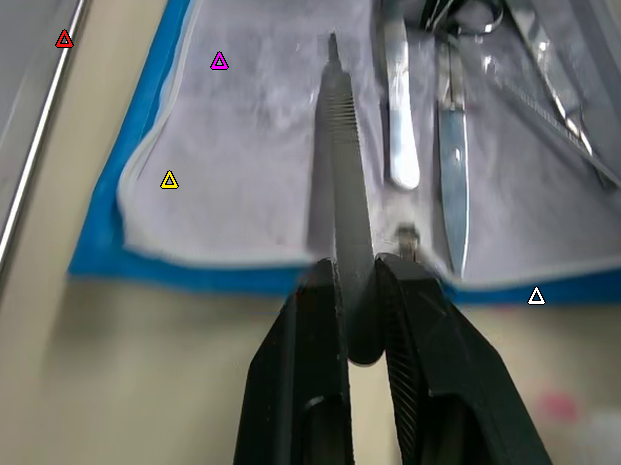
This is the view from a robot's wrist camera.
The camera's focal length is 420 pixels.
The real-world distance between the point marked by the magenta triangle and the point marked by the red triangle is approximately 0.081 m.
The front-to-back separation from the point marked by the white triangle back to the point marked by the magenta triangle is 0.042 m.
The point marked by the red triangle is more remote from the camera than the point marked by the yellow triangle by 0.050 m.
